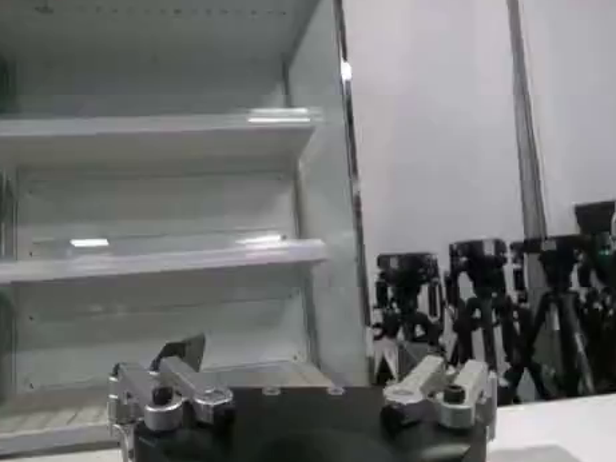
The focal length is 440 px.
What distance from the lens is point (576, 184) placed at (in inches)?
82.23

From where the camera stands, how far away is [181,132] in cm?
114.9

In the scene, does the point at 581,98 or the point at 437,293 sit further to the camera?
the point at 581,98

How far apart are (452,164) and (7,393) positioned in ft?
5.955

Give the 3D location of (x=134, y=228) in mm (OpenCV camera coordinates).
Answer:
(-566, -6, 1388)

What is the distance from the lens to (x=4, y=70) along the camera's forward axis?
1352 millimetres

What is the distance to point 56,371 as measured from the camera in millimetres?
1240

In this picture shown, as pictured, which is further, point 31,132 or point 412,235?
point 412,235

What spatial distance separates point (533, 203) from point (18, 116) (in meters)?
2.042

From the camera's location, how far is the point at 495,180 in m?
1.991

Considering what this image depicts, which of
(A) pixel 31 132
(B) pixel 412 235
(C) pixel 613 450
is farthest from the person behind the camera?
(B) pixel 412 235

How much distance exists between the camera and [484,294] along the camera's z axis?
1397 millimetres

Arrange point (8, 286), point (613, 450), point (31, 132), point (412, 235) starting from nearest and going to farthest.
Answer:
point (613, 450), point (31, 132), point (8, 286), point (412, 235)

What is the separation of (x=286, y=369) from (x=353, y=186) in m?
0.619

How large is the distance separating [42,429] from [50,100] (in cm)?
102.8

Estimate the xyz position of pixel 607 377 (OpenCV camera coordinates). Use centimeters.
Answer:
(85.8, 42.3, 133.8)

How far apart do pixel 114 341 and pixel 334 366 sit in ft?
2.201

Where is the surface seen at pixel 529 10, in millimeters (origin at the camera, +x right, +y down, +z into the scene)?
(1011, -1016, 2134)

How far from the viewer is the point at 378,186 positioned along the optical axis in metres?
1.816

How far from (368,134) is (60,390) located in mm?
1432

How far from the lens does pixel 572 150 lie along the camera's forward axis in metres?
2.104

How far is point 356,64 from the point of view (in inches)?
73.39

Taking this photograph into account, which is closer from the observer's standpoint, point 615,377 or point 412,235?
point 615,377
